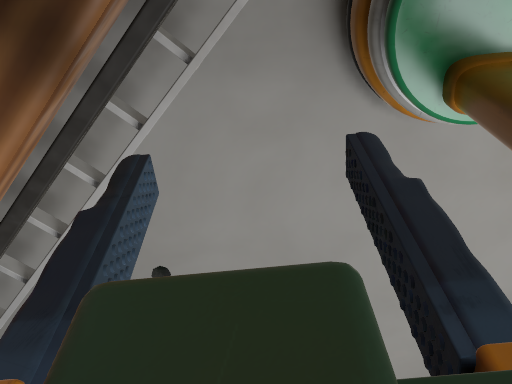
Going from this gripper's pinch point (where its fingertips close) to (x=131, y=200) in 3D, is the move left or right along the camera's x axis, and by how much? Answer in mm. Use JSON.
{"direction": "left", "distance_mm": 35}

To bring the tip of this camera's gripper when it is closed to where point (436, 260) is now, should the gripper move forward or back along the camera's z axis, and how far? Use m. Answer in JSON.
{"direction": "back", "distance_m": 0.071}

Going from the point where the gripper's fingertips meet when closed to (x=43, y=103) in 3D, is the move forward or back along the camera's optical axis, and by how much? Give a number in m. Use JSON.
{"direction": "forward", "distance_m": 0.019}

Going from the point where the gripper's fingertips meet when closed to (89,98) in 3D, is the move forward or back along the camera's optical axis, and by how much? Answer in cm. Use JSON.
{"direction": "forward", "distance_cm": 49.4}

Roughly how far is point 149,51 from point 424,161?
0.671m

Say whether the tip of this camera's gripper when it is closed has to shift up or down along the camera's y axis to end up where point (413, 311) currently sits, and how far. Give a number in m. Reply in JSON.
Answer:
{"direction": "down", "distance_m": 0.036}

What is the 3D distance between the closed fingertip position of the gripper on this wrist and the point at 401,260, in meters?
0.078

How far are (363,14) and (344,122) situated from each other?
267 millimetres

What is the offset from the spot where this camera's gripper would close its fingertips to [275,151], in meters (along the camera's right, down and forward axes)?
(0.048, -0.084, 0.892)

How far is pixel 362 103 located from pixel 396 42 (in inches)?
10.33

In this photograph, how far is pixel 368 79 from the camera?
2.902ft

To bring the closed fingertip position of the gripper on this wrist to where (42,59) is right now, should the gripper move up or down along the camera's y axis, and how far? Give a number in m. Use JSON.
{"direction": "up", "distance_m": 0.041}

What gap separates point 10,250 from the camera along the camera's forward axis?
1.180 metres

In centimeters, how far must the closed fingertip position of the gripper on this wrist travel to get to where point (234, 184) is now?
93.3

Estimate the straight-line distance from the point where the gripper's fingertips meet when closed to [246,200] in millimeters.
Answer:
955

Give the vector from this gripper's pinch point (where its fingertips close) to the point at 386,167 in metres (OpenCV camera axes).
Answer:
(0.041, 0.003, -0.032)

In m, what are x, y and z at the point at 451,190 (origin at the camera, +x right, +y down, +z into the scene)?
(0.480, -0.004, 1.122)

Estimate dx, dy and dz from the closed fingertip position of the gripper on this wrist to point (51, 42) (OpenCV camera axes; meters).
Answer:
(-0.075, -0.046, 0.004)

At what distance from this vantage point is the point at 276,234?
1.174 metres

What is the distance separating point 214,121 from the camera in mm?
1021
